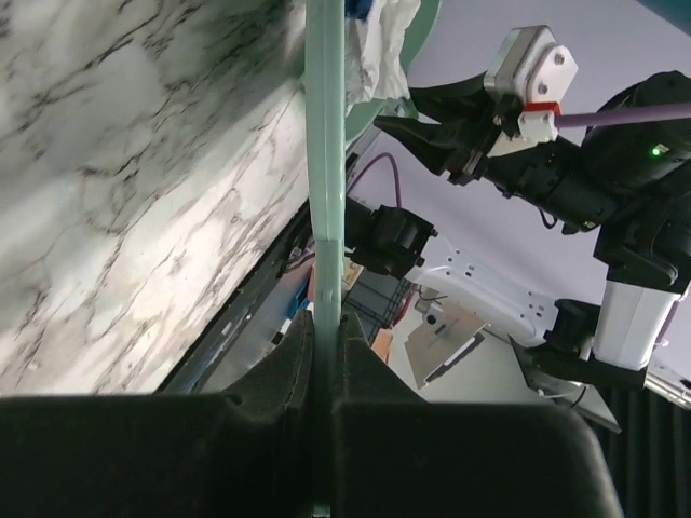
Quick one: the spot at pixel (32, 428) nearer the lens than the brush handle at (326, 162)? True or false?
True
